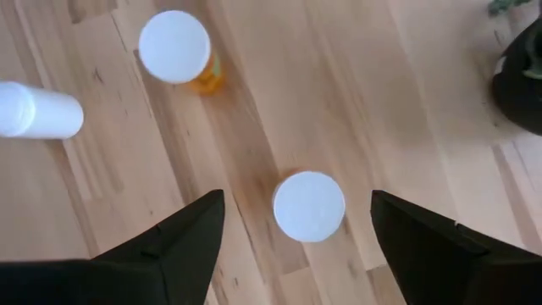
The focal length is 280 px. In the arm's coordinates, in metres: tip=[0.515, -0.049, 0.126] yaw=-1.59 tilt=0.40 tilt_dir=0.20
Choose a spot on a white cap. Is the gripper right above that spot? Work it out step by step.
White cap: pixel (174, 38)
Where the gripper would land: (302, 185)
Gap right in the image: about -0.080 m
Gap up in the image: about 0.092 m
Image right, in the arm's axes = (cos(yaw), sin(yaw)) = (cos(-1.59), sin(-1.59)) = (-0.019, -1.000)
Image up, in the arm's axes = (-sin(yaw), cos(yaw)) = (1.000, -0.019)
Move = gap right * image right + gap up * image up = -0.080 * (-0.019, -1.000) + 0.092 * (1.000, -0.019) = (0.094, 0.078) m
Goal = tip + move = (0.515, -0.049) + (0.094, 0.078) = (0.609, 0.029) m
Distance to move = sqrt(0.094^2 + 0.078^2) = 0.122 m
Lined up (within 0.02 m)? 0.122 >= 0.02, so no
